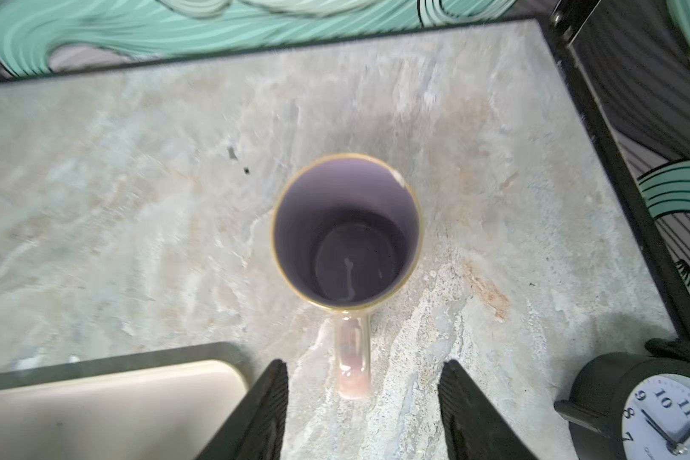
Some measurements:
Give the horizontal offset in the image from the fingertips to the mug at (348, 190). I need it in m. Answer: left by 0.007m
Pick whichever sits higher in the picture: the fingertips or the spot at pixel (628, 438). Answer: the fingertips
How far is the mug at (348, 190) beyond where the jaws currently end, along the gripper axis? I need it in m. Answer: approximately 0.133m
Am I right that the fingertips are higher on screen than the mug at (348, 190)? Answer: no
